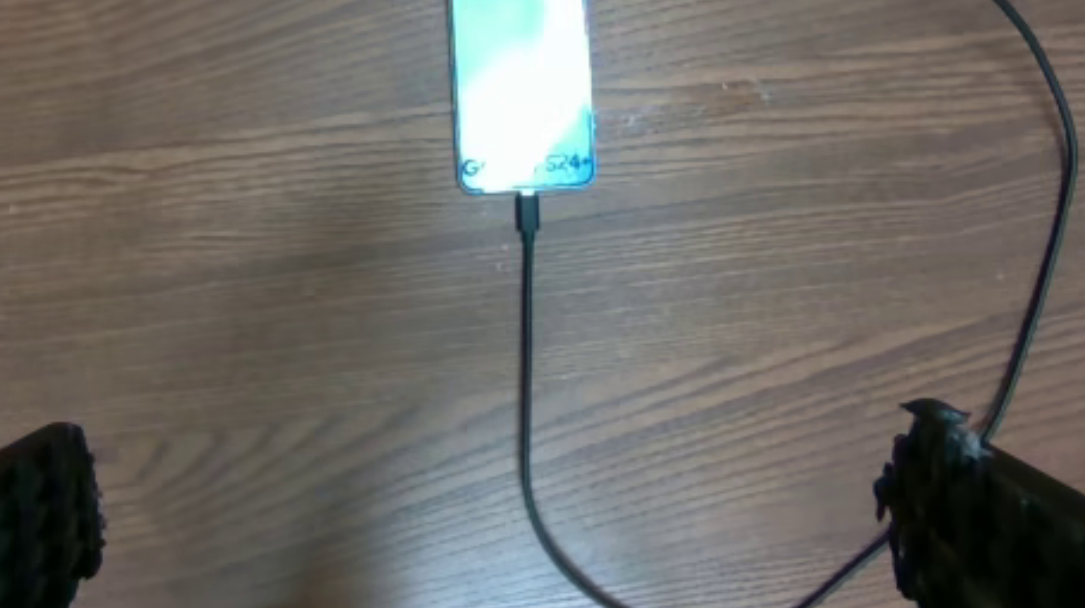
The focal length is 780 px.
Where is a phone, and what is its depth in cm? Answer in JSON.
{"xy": [523, 87], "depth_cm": 42.6}
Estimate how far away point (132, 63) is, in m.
0.425
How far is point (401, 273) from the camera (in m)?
0.433
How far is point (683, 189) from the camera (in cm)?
43.8
